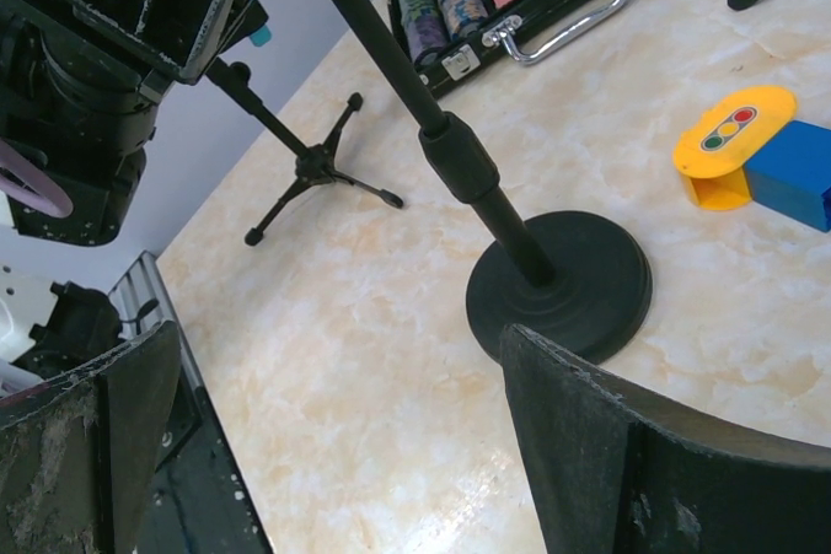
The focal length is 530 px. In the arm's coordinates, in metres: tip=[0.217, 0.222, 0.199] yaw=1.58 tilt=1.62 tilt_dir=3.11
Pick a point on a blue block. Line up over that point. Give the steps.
Blue block: at (811, 167)
Going straight down, the gripper lands at: (577, 517)
Offset right in the image ≈ 0.159 m
Offset up in the image ≈ 0.111 m
Image right, in the arm's axes = (cos(yaw), sin(yaw)) = (cos(1.58), sin(1.58)) = (-0.009, 1.000)
Image up, in the arm's axes = (-sin(yaw), cos(yaw)) = (-1.000, -0.009)
Move = offset right * image right + offset up * image up = 0.159 * (-0.009, 1.000) + 0.111 * (-1.000, -0.009) = (-0.112, 0.158) m
Goal = tip + move = (0.217, 0.222) + (-0.112, 0.158) = (0.105, 0.380) m
Distance to move = sqrt((-0.112)^2 + 0.158^2) = 0.194 m
Lined up to begin with (within 0.02 m)? 0.194 >= 0.02, so no
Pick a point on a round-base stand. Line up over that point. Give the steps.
Round-base stand: at (583, 311)
Going straight down, the gripper lands at: (577, 517)
Offset right in the image ≈ 0.040 m
Offset up in the image ≈ 0.096 m
Image right, in the arm's axes = (cos(yaw), sin(yaw)) = (cos(1.58), sin(1.58)) = (-0.009, 1.000)
Image up, in the arm's axes = (-sin(yaw), cos(yaw)) = (-1.000, -0.009)
Move = offset right * image right + offset up * image up = 0.040 * (-0.009, 1.000) + 0.096 * (-1.000, -0.009) = (-0.096, 0.039) m
Goal = tip + move = (0.217, 0.222) + (-0.096, 0.039) = (0.121, 0.261) m
Distance to move = sqrt((-0.096)^2 + 0.039^2) = 0.104 m
Lined up to begin with (within 0.02 m)? 0.104 >= 0.02, so no
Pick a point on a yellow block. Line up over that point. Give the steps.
Yellow block: at (732, 130)
Going straight down, the gripper lands at: (577, 517)
Offset right in the image ≈ 0.145 m
Offset up in the image ≈ 0.154 m
Image right, in the arm's axes = (cos(yaw), sin(yaw)) = (cos(1.58), sin(1.58)) = (-0.009, 1.000)
Image up, in the arm's axes = (-sin(yaw), cos(yaw)) = (-1.000, -0.009)
Move = offset right * image right + offset up * image up = 0.145 * (-0.009, 1.000) + 0.154 * (-1.000, -0.009) = (-0.155, 0.144) m
Goal = tip + move = (0.217, 0.222) + (-0.155, 0.144) = (0.062, 0.366) m
Distance to move = sqrt((-0.155)^2 + 0.144^2) = 0.212 m
Lined up to begin with (within 0.02 m)? 0.212 >= 0.02, so no
